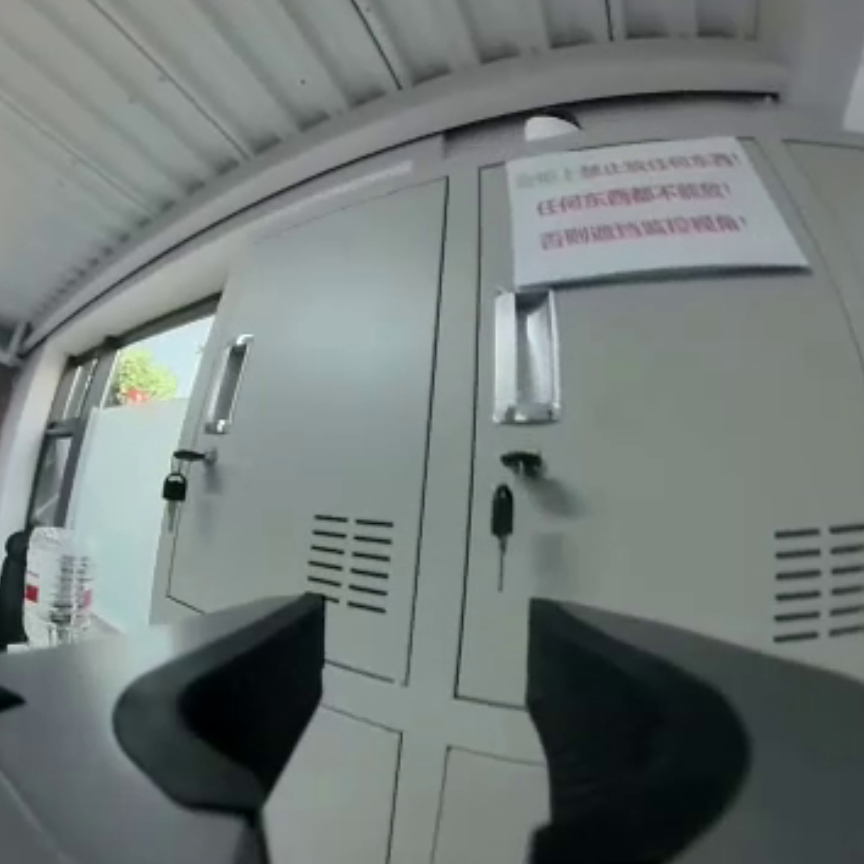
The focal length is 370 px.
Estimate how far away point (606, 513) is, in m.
0.188
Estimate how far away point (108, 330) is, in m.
2.201
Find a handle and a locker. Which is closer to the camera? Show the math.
Handle: at (525, 386), depth: about 22.9 cm
Locker: at (308, 418), depth: about 29.5 cm
Depths: 22.9 < 29.5
Closer to the camera: handle
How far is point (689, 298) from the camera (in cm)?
20.1
